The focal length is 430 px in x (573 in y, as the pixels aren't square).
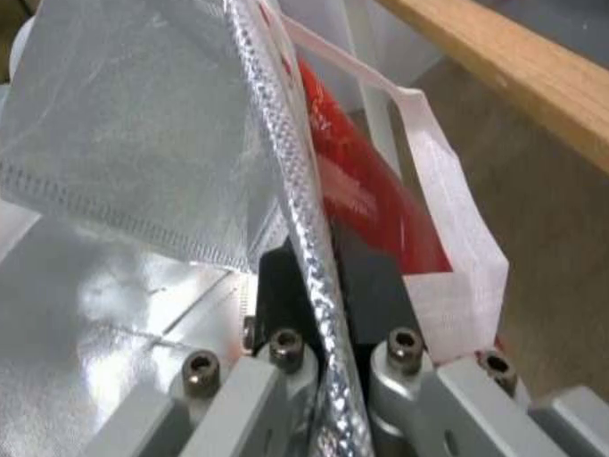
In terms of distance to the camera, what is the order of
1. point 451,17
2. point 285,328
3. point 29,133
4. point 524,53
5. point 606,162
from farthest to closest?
point 451,17, point 524,53, point 606,162, point 29,133, point 285,328

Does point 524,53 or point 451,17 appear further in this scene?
point 451,17

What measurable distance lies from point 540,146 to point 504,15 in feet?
3.149

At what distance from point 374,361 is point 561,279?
41.39 inches

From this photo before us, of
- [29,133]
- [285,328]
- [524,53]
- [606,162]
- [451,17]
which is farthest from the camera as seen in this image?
[451,17]

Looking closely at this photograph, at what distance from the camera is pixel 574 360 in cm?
89.1

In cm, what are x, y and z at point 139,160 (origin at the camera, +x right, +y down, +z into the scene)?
(-8.2, -2.5, 20.9)

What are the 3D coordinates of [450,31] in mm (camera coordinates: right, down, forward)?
(127, -128, 381)

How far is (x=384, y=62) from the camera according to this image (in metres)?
1.509

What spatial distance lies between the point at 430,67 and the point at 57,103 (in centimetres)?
153.2

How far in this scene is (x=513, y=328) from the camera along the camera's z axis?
97.7 cm

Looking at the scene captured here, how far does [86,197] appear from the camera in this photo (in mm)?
210

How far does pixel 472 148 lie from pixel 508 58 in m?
1.026

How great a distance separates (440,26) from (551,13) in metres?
0.090

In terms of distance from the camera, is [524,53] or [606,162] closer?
[606,162]

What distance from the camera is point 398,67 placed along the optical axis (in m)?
1.536

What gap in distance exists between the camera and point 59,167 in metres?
0.202

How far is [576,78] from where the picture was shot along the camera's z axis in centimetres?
29.0

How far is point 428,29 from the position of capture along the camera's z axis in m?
0.413

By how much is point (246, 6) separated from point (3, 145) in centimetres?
13.2

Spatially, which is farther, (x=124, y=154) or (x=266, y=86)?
(x=124, y=154)

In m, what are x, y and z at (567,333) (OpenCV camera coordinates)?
(0.546, 0.164, 0.922)

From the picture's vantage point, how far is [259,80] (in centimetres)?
12.4
